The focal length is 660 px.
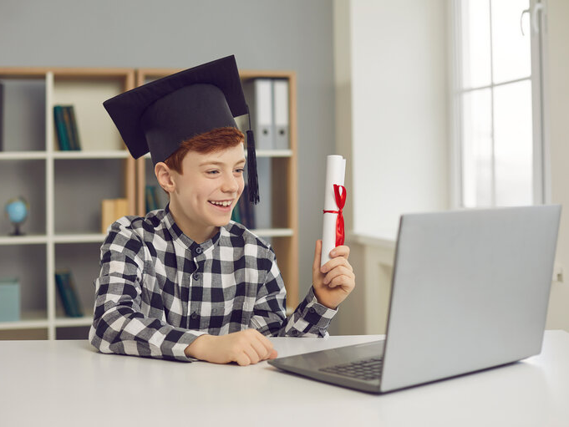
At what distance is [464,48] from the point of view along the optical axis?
3.22 metres

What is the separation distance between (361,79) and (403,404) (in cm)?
262

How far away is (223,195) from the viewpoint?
1.39 meters

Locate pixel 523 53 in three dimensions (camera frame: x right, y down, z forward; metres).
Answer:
(0.95, -0.64, 2.64)

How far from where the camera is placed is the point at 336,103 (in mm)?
3533

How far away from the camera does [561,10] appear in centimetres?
213

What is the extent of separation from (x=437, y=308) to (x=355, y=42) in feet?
8.50

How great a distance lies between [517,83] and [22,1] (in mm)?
2342

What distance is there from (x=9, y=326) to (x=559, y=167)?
2319 mm

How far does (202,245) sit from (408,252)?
2.45ft

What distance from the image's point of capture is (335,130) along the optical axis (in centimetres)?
355

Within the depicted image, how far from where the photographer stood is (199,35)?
11.1 feet

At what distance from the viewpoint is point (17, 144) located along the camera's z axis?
10.5ft

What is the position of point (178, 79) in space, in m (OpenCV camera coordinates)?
(-0.22, -0.28, 1.38)

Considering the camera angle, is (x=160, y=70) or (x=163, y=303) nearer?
(x=163, y=303)

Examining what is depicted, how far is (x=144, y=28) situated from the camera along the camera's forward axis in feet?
10.9

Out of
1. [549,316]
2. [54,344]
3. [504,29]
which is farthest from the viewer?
[504,29]

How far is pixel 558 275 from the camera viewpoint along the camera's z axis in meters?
2.15

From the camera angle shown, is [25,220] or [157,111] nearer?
[157,111]

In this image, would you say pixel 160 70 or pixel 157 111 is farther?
pixel 160 70

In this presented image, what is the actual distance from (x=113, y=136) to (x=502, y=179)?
73.1 inches

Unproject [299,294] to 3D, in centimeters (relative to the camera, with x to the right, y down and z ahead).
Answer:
(8, 42, 343)

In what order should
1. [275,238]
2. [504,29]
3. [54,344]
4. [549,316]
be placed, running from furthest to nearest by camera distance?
[275,238], [504,29], [549,316], [54,344]
